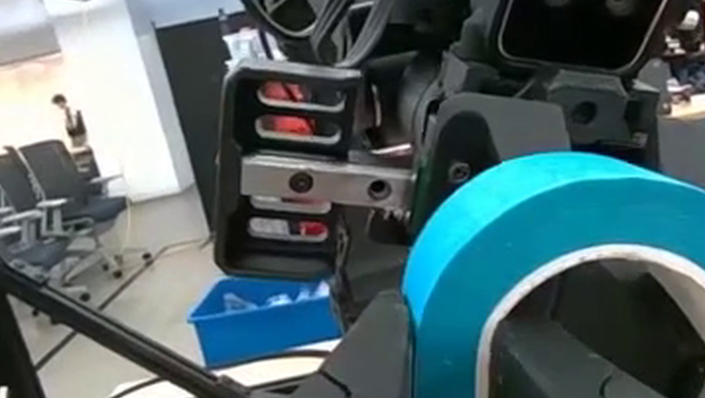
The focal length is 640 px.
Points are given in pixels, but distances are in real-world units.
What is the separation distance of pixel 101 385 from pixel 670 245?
10.530ft

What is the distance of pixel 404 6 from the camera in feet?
0.730

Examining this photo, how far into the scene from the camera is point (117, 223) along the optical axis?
4.875 m

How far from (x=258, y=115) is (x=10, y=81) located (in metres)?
5.657

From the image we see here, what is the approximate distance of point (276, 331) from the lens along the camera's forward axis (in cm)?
231.3

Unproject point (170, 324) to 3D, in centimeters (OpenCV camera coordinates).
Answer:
(-94.4, 65.1, 334.1)

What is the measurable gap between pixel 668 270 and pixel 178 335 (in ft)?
10.782

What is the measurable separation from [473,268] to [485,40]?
10.3cm

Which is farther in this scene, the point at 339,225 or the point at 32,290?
the point at 32,290

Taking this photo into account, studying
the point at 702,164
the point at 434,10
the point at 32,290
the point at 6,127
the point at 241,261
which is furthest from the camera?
the point at 6,127

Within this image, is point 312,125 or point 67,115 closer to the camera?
point 312,125

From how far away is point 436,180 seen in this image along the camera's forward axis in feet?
0.485

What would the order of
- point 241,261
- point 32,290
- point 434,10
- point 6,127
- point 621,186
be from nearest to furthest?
point 621,186, point 241,261, point 434,10, point 32,290, point 6,127

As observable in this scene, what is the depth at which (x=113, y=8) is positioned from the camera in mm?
5135

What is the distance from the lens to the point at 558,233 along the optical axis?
3.41 inches

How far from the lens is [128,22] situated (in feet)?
16.946

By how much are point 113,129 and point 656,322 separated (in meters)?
5.540

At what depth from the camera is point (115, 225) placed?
15.931ft

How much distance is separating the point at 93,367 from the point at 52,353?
0.426 metres

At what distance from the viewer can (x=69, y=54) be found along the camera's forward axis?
512.4 cm

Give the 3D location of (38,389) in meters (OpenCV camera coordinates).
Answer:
(-0.309, 0.187, 0.635)

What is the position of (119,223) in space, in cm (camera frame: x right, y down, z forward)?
(-175.8, 18.7, 487.6)

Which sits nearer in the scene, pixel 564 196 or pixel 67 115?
pixel 564 196
